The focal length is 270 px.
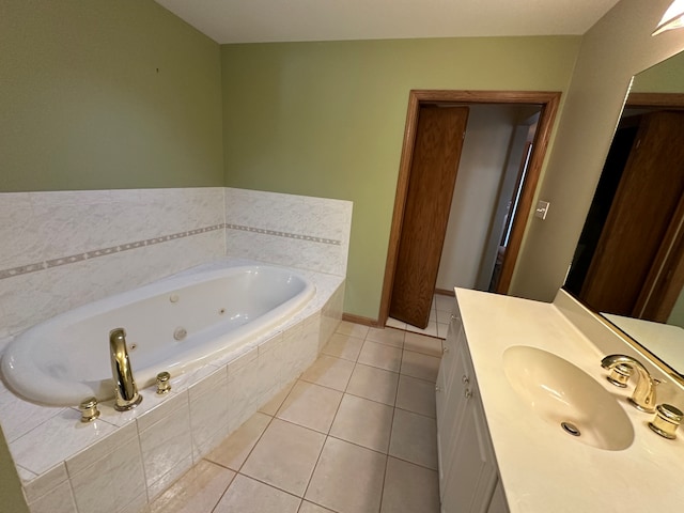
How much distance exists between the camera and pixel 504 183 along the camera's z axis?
9.75ft

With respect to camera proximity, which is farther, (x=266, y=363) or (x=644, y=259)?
(x=266, y=363)

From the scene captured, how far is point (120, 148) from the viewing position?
1678 mm

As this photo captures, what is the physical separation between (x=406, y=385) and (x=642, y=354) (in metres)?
1.26

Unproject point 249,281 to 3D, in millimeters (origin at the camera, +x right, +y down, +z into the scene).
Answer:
(-814, 221, 2393)

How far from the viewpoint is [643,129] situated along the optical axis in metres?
1.03

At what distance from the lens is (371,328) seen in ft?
8.36

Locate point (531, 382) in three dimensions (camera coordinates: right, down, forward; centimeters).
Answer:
(73, 48, 105)

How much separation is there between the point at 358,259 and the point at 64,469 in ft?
6.56

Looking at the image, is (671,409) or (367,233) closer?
(671,409)

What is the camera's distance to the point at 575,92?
166 cm

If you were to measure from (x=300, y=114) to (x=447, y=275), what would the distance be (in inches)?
97.2

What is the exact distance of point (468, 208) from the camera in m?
3.13

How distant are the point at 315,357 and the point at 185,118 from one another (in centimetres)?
207

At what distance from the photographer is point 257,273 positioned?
95.1 inches

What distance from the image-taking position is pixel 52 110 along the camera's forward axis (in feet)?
4.44

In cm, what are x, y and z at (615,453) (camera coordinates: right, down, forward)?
(65, 47, 65)

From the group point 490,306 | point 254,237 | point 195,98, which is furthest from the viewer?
point 254,237

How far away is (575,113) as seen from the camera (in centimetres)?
161

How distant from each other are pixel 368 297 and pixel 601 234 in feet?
5.51

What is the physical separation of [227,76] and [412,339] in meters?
2.81

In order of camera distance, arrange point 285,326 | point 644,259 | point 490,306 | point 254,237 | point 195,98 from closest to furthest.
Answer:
point 644,259 → point 490,306 → point 285,326 → point 195,98 → point 254,237
